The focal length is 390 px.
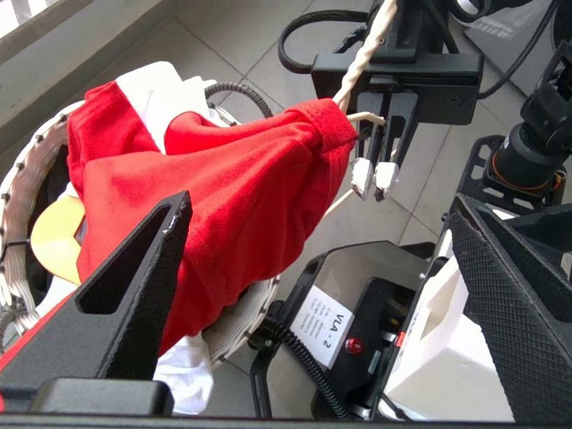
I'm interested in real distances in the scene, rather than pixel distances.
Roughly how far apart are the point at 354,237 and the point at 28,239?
30.20 inches

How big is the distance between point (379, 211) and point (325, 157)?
938 mm

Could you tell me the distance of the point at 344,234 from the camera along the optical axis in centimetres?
102.8

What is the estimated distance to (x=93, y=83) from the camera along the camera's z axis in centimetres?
85.7

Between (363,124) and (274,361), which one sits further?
(274,361)

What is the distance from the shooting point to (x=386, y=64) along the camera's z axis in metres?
0.264

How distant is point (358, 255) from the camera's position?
0.715 m

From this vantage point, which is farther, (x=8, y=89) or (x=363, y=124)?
(x=8, y=89)

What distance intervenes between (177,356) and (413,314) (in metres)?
0.320

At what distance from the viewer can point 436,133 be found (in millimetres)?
1289

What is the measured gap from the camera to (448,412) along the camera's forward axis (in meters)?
0.365

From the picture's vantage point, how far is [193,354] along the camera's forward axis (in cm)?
46.1

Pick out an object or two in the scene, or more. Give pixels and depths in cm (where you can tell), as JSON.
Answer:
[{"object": "garment", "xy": [239, 178]}, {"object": "basket", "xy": [15, 196], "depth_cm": 44.8}]

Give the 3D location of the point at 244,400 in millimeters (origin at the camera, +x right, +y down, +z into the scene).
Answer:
(-85, 382, 786)

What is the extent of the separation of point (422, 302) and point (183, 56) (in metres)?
0.817

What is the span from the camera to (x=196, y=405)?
17.70 inches

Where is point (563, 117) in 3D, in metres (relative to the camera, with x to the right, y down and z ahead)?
(0.352, -0.123, 0.489)

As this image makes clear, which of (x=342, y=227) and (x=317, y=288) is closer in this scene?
(x=317, y=288)
